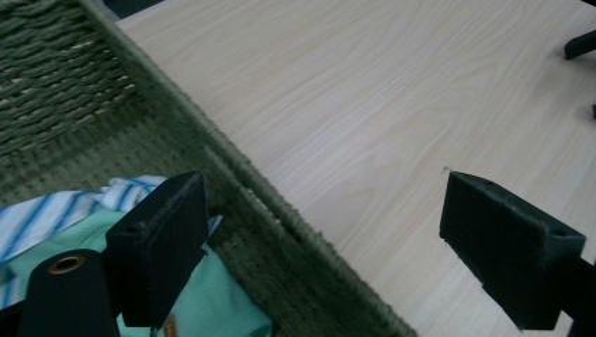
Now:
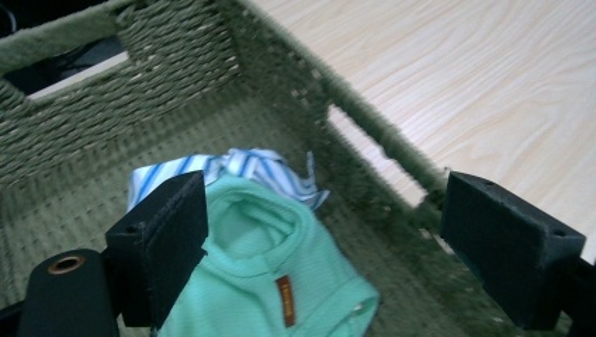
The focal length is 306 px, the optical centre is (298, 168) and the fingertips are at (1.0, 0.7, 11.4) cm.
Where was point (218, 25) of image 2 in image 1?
[98, 44]
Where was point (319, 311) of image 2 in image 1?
out of view
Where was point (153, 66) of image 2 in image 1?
[22, 90]
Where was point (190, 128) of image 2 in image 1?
[80, 155]
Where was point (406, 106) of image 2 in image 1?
[314, 117]
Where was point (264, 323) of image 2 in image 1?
out of view
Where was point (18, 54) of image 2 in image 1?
out of view
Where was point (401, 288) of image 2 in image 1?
[298, 311]
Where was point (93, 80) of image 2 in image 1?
out of view
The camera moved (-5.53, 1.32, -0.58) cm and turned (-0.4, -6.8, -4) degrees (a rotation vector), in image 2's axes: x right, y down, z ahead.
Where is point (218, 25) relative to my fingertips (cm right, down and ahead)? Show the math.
Match in image 1: (98, 44)
Lens distortion: small
Without the rotation = (98, 44) rotated by (0.4, 6.8, 4) degrees = (154, 38)
Parallax in x = 154 - 218 = -64 px
Pixels from centre = 154 - 298 = -144 px
Depth = (focal length × move right - pixels from centre × move ahead) / parallax = (306 × (-5.53) - (-144) × (-0.58)) / (-64) = (-1692.18 - 83.52) / (-64) = -1775.7 / (-64) = 27.7 cm
Right of the camera = (x - centre x) × depth / focal length = (218 - 298) × 27.7 / 306 = -7.2 cm
Down from the camera = (y - centre y) × depth / focal length = (25 - 168) × 27.7 / 306 = -12.9 cm
From the fingertips = (right, down, depth) - fingertips = (-7.2, -12.9, 27.7) - (1.0, 0.7, 11.4) = (-8.2, -13.6, 16.3) cm
Would the fingertips close on that exact spot? no
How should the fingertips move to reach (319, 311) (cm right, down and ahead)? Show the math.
Match in image 1: out of view, so can't triangulate
Depth by eye ≈ 19.3 cm
Right of the camera = (x - centre x) × depth / focal length = (319 - 298) × 19.3 / 306 = 1.3 cm
Down from the camera = (y - centre y) × depth / focal length = (311 - 168) × 19.3 / 306 = 9.0 cm
From the fingertips = (right, down, depth) - fingertips = (1.3, 9.0, 19.3) - (1.0, 0.7, 11.4) = (0.3, 8.3, 7.9) cm
Would the fingertips close on that exact spot? no
